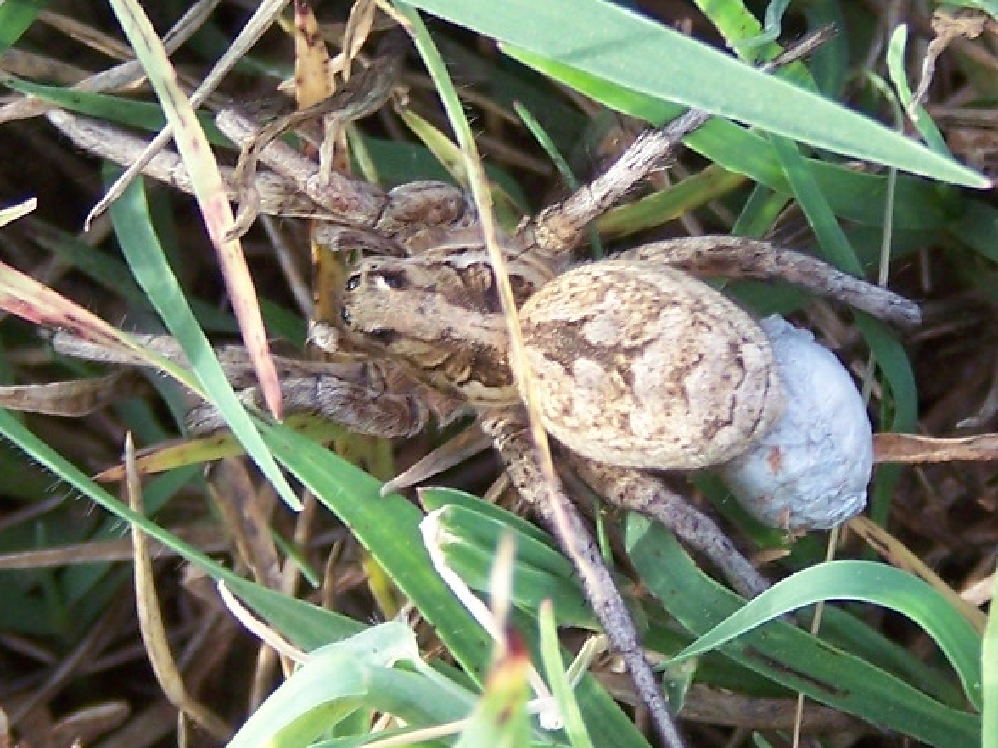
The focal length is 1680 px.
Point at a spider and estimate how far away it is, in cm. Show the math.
Position in the image: (581, 353)
Opposite edges: (58, 122), (737, 455)
Span in the image = √((737 − 58)² + (455 − 122)²) = 756 px
Actual span ≈ 3.6 cm
Depth = focal length × actual span ÷ span in the image = 1680 × 3.6 ÷ 756 = 8.0 cm
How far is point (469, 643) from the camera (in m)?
0.070
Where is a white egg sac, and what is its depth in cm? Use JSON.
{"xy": [807, 441], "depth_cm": 7.3}
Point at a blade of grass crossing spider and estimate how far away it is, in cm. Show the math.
Position in the image: (189, 328)
Opposite edges: (117, 199), (294, 507)
Span in the image = √((294 − 117)² + (507 − 199)²) = 355 px
Actual span ≈ 1.6 cm
Depth = focal length × actual span ÷ span in the image = 1680 × 1.6 ÷ 355 = 7.6 cm
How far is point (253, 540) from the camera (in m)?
0.082
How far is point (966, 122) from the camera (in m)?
0.081
